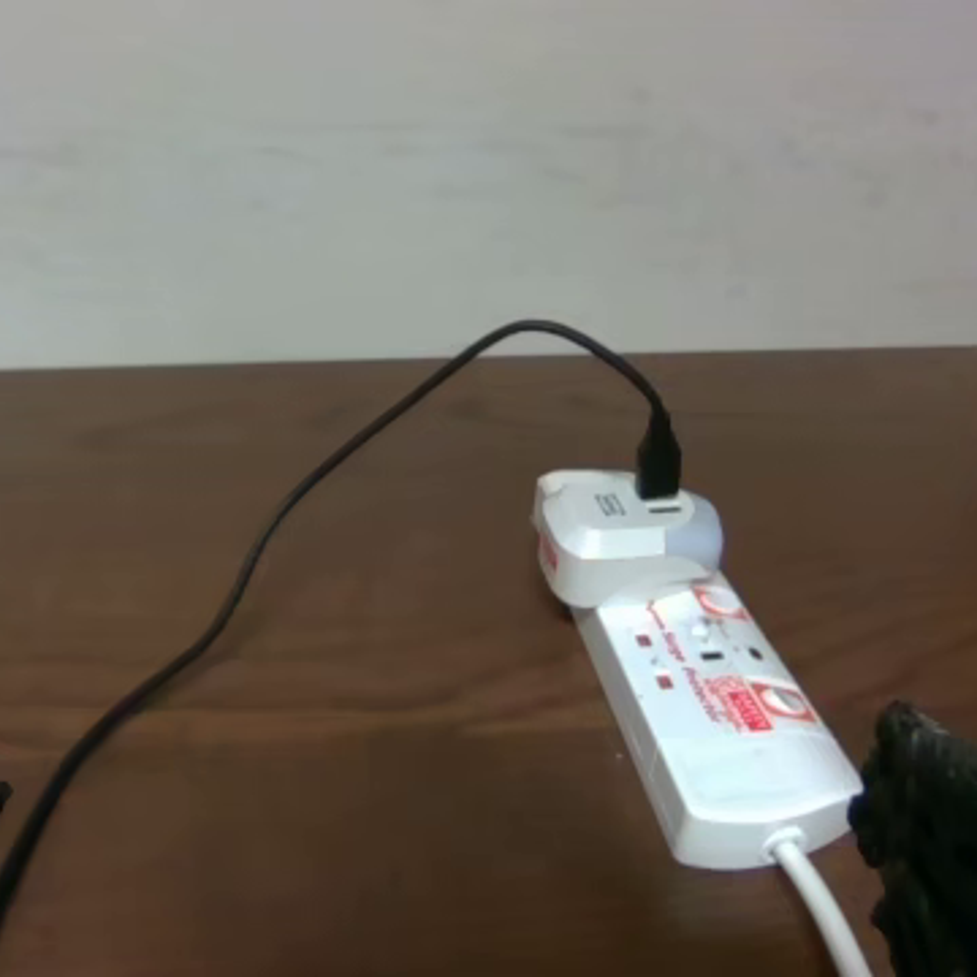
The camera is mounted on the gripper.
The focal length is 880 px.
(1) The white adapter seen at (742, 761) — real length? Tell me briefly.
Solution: Estimated 15.6 cm.
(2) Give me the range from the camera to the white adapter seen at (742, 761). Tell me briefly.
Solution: About 28.2 cm from the camera.
